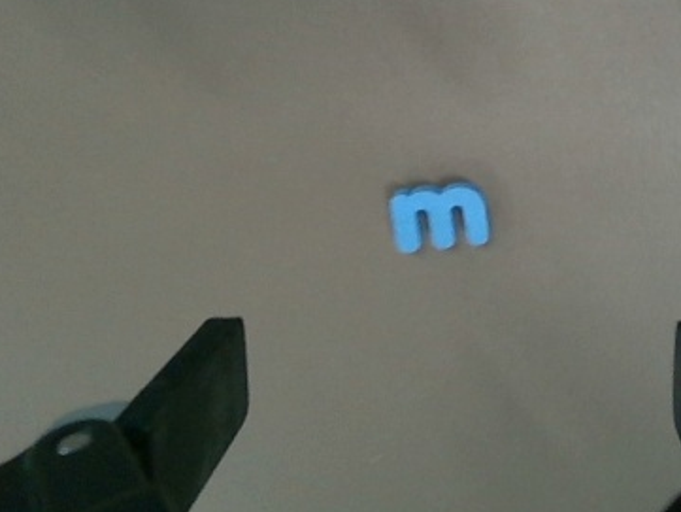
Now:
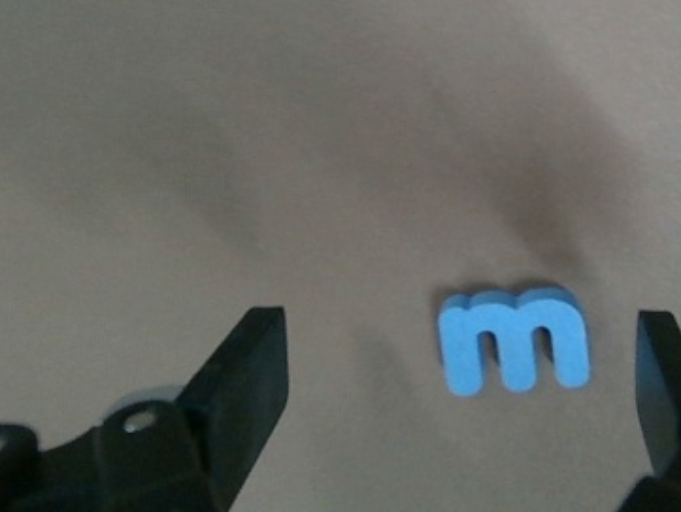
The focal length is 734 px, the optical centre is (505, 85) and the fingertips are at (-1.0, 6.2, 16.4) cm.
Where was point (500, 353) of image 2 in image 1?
[430, 224]
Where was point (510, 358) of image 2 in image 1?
[437, 227]
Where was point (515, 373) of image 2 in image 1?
[441, 237]
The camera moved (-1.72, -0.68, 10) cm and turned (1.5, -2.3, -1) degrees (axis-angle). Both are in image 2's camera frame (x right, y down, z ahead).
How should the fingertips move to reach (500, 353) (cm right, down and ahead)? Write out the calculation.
In image 1: (430, 224)
Lens distortion: small
Without the rotation = (430, 224) rotated by (-1.5, 2.3, 1) degrees = (457, 242)
Parallax in y = 242 - 353 = -111 px
Pixels from centre = 242 - 85 = 157 px
Depth = (focal length * move down - pixels from centre * move ahead) / parallax = (734 * (-0.68) - 157 * 10) / (-111) = (-499.12 - 1570) / (-111) = -2069.12 / (-111) = 18.6 cm
Right of the camera = (x - centre x) * depth / focal length = (500 - 505) * 18.6 / 734 = -0.1 cm
Down from the camera = (y - centre y) * depth / focal length = (353 - 85) * 18.6 / 734 = 6.8 cm
From the fingertips = (right, down, depth) - fingertips = (-0.1, 6.8, 18.6) - (-1.0, 6.2, 16.4) = (0.9, 0.6, 2.2) cm
Is that point where the fingertips would close? no
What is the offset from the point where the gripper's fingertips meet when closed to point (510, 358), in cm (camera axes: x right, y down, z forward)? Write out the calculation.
In image 1: (437, 227)
Lens distortion: small
Without the rotation = (437, 227) rotated by (-1.5, 2.3, 1) degrees = (464, 246)
Parallax in y = 246 - 358 = -112 px
Pixels from centre = 246 - 85 = 161 px
Depth = (focal length * move down - pixels from centre * move ahead) / parallax = (734 * (-0.68) - 161 * 10) / (-112) = (-499.12 - 1610) / (-112) = -2109.12 / (-112) = 18.8 cm
Right of the camera = (x - centre x) * depth / focal length = (510 - 505) * 18.8 / 734 = 0.1 cm
Down from the camera = (y - centre y) * depth / focal length = (358 - 85) * 18.8 / 734 = 7.0 cm
From the fingertips = (right, down, depth) - fingertips = (0.1, 7.0, 18.8) - (-1.0, 6.2, 16.4) = (1.1, 0.8, 2.4) cm
Is that point where the fingertips would close? no
